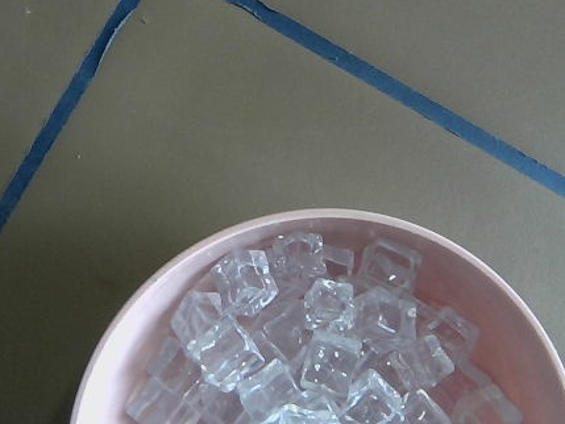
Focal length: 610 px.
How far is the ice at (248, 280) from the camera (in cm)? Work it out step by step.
True size ≈ 2.4 cm
Opposite edges: (220, 292), (269, 272)
Size in the image = √((269 - 220)² + (292 - 272)²) = 53 px
Depth = focal length × true size / size in the image = 610 × 2.4 / 53 = 27.6 cm
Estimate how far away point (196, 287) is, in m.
0.28
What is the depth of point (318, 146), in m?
0.34
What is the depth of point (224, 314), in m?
0.28
